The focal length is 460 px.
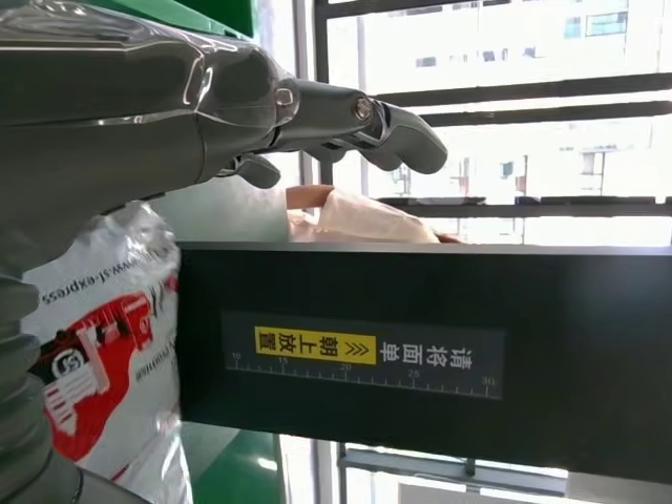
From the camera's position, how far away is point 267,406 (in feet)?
1.105

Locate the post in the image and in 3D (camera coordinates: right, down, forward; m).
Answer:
(478, 356), at (0.089, 0.065, 0.283)

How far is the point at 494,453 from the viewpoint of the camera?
0.291m

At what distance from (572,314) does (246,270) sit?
0.690 ft

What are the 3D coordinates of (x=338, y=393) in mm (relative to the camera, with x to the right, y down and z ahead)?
(2, 99, 319)

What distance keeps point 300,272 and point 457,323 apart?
0.108 meters

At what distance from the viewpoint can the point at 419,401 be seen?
30.2 cm

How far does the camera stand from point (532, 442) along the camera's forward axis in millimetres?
281

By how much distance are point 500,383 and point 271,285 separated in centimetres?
16.3

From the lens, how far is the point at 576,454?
27.3 cm

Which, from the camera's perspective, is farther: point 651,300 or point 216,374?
point 216,374

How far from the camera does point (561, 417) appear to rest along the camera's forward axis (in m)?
0.273

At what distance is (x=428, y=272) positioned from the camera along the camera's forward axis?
0.285 metres

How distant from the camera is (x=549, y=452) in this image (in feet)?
0.915

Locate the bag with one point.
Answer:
(116,345)

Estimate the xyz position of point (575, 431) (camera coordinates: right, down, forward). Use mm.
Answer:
(145, 108, 271)

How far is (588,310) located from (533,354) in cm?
4.0
